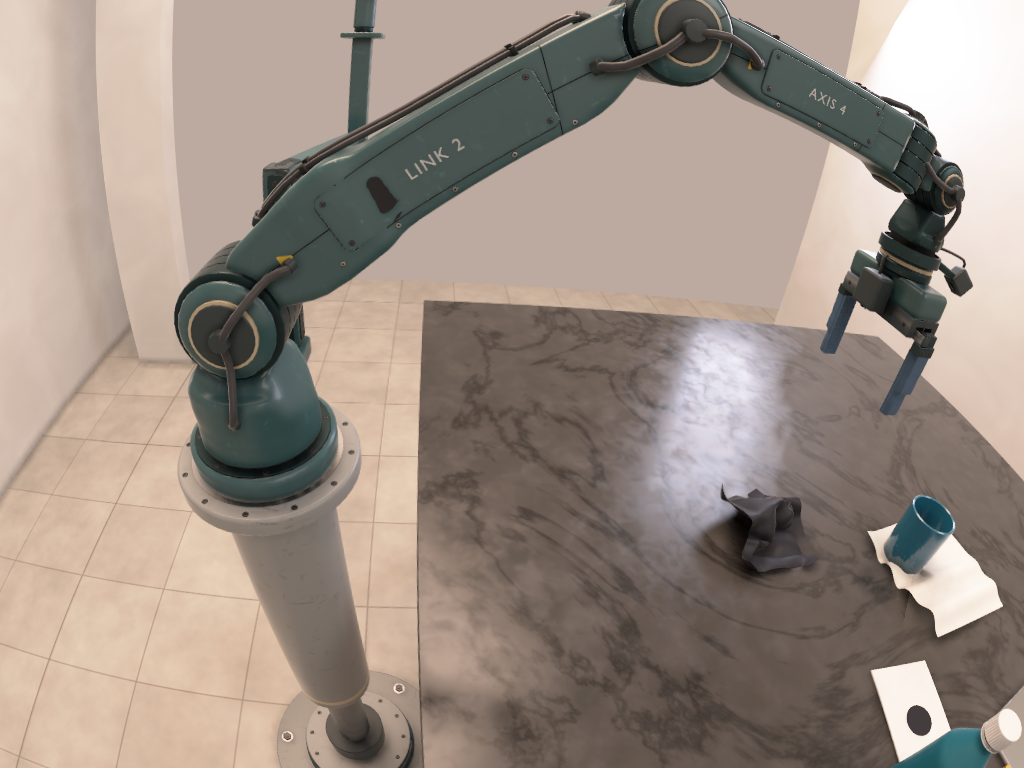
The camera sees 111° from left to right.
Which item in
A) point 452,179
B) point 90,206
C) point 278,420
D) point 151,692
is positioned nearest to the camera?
point 452,179

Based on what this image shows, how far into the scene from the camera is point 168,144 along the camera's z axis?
5.161 ft

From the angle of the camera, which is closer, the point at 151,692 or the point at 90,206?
the point at 151,692

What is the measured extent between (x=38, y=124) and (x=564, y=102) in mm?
2234

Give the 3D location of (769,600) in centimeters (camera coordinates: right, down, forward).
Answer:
(30.8, 25.9, 54.7)

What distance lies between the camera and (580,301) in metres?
3.026

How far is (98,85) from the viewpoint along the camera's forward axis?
1.334m

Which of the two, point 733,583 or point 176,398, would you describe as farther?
point 176,398

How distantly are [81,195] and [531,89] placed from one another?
243.0 cm

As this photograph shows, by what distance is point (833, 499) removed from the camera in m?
0.705

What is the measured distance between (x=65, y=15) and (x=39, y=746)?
8.148 feet

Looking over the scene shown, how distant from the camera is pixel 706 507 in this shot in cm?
67.3

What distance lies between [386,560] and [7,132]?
2013mm

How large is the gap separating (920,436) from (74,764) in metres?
2.045

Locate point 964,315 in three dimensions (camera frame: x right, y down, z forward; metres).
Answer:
(1.515, -0.229, 1.312)

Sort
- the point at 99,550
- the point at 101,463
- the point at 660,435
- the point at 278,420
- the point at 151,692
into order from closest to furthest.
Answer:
the point at 278,420
the point at 660,435
the point at 151,692
the point at 99,550
the point at 101,463

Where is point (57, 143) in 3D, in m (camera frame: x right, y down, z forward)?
(-1.831, -0.969, 1.422)

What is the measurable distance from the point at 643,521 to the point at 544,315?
0.557 m

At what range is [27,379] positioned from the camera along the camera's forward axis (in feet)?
4.713

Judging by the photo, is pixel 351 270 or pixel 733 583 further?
pixel 733 583

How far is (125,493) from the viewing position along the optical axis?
1.421m

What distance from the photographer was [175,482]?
151.0 cm

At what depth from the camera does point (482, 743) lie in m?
0.392
